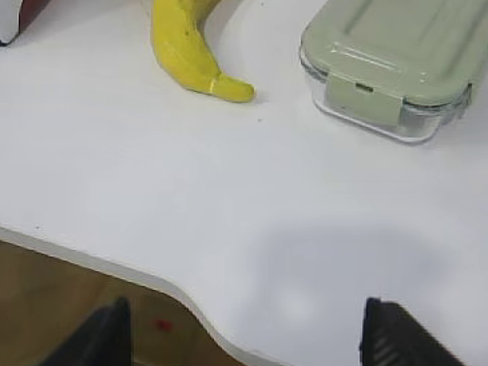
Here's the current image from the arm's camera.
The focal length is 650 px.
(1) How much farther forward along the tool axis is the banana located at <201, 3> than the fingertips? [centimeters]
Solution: Along the tool axis, the banana located at <201, 3> sits beyond the tool tip by 37.8 centimeters.
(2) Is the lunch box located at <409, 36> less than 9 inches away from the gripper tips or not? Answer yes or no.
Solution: No.
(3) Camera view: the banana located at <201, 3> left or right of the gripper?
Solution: With the gripper as reference, the banana located at <201, 3> sits to the left.
